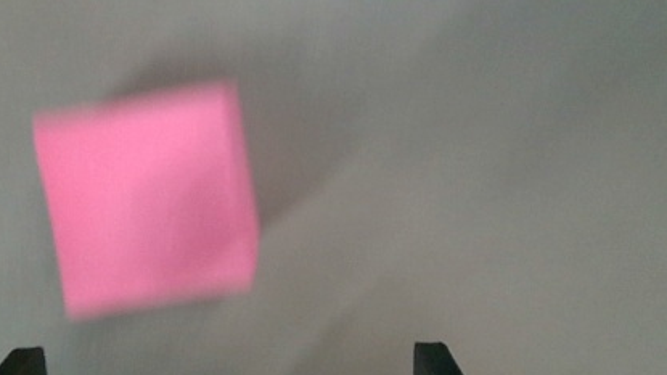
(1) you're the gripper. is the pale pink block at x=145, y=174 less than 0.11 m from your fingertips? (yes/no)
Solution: Yes.
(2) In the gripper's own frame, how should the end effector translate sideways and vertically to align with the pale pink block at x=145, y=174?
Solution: Left 0.028 m, then up 0.043 m.
